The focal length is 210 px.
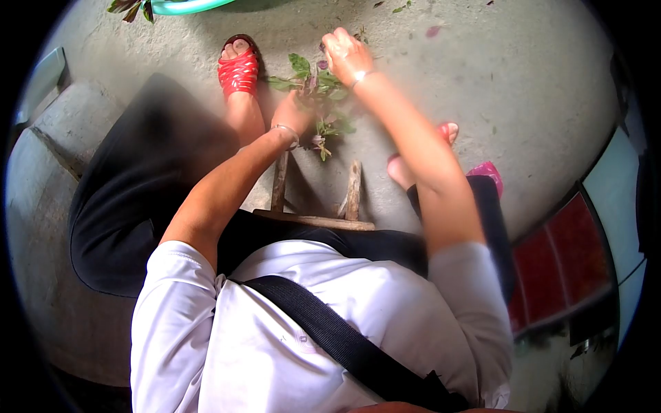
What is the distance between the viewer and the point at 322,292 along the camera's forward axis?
0.165m

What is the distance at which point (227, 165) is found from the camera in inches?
9.13

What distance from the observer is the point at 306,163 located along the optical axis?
22.62 inches

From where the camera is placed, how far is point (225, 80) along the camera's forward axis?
32.2 centimetres

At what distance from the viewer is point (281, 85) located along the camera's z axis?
37.4 cm

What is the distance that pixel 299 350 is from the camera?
0.364 ft

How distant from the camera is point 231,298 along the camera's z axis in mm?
140

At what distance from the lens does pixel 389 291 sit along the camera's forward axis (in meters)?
0.165

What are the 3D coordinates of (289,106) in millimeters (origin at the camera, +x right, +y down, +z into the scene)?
(-71, -178, 350)

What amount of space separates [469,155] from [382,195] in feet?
1.086

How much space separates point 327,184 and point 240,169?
417 millimetres

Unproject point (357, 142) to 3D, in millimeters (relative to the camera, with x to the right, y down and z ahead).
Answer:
(72, -159, 519)

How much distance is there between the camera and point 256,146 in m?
0.278

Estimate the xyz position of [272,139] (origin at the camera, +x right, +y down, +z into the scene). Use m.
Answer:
(-0.086, -0.099, 0.304)
